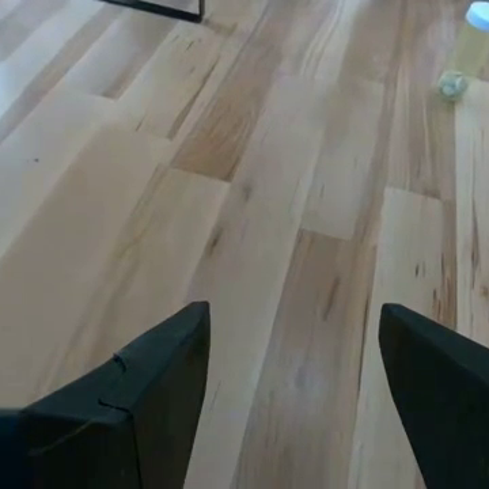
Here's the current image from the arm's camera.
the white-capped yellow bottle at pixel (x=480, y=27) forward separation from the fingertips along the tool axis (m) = 0.212
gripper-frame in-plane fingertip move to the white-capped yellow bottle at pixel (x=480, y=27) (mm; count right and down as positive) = (+126, -93)
